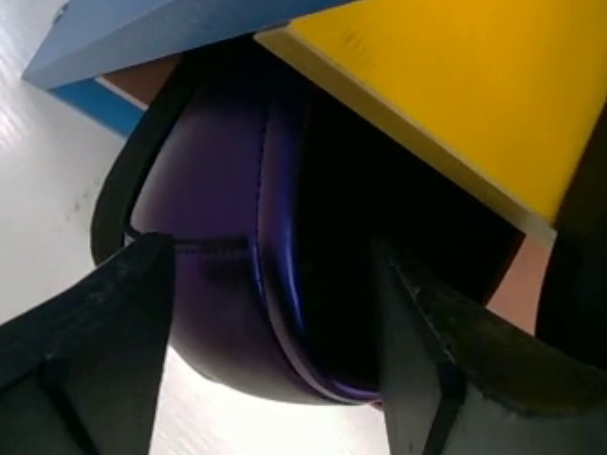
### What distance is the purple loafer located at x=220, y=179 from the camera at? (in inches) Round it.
around 6 in

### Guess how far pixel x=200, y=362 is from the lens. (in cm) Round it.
around 18 cm

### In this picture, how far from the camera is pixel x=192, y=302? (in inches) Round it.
around 6 in

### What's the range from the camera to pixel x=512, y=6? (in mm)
around 116 mm

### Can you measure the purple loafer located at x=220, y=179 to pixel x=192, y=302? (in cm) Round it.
around 3 cm

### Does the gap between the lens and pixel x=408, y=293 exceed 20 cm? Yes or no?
no

